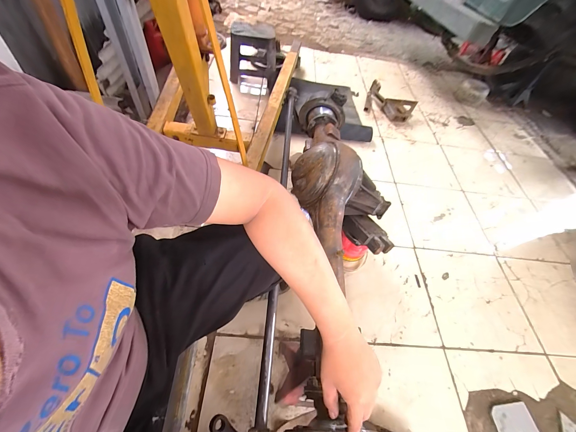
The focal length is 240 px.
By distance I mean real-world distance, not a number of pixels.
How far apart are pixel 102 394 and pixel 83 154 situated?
278 millimetres

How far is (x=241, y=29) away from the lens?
1.361 m

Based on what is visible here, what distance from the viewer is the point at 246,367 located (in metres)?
0.750

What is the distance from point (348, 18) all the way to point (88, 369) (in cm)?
286.8

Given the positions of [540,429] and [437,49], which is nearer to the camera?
[540,429]

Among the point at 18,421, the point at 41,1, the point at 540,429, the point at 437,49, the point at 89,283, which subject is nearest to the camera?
the point at 18,421

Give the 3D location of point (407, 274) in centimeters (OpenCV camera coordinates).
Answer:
(48.3, 23.9, 98.9)

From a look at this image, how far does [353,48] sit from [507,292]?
2097 millimetres

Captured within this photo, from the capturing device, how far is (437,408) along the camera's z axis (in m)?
0.747

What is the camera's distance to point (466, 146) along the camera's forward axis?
1.446m

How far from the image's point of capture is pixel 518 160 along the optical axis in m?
1.406

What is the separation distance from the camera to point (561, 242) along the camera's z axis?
1.130 metres

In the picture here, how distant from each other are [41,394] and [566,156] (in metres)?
2.237

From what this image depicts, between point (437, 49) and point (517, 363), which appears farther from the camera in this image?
point (437, 49)

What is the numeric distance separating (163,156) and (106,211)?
0.081 m

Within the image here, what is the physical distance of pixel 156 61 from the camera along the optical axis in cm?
138.7

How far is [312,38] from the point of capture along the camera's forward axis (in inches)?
77.67

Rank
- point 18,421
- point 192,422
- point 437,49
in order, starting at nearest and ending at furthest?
point 18,421 < point 192,422 < point 437,49

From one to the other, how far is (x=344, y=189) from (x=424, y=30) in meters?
2.115

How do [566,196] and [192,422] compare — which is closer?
[192,422]

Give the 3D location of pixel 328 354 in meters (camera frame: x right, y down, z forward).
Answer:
(0.063, 0.216, 0.379)

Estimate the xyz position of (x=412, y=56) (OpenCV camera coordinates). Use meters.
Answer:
(0.985, -1.257, 1.925)

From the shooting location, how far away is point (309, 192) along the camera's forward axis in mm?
780
